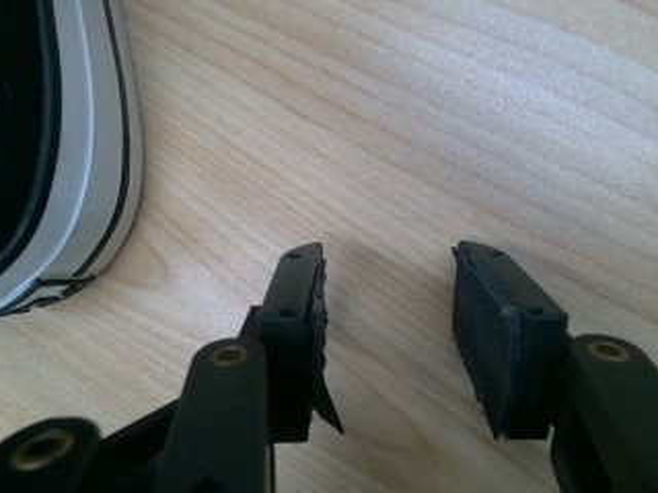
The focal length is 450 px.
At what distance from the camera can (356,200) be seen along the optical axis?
11.3 cm

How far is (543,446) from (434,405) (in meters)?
0.03

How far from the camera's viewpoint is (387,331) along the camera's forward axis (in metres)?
0.11

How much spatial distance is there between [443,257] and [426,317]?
0.01 m

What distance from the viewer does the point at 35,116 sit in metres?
0.09

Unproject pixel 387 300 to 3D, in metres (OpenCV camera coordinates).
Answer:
(0.015, 0.014, 0.111)

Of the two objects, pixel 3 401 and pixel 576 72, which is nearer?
pixel 576 72

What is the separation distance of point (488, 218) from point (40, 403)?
0.13 m

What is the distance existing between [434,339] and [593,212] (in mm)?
49

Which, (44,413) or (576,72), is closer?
(576,72)

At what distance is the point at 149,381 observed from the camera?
0.12 m

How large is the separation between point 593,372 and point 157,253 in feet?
0.34

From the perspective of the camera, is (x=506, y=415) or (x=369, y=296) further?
(x=369, y=296)

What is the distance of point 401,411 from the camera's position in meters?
0.11

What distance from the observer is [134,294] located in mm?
121

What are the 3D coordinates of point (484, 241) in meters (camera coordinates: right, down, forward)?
(0.038, -0.001, 0.108)

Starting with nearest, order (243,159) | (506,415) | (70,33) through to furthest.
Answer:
(506,415), (70,33), (243,159)

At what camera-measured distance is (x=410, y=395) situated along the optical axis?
110 mm

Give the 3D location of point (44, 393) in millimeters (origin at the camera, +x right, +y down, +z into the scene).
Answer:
(-77, 40, 125)

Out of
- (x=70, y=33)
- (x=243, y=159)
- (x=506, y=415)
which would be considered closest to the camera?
(x=506, y=415)

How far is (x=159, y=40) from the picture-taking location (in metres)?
0.12

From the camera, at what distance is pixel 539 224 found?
0.346 feet
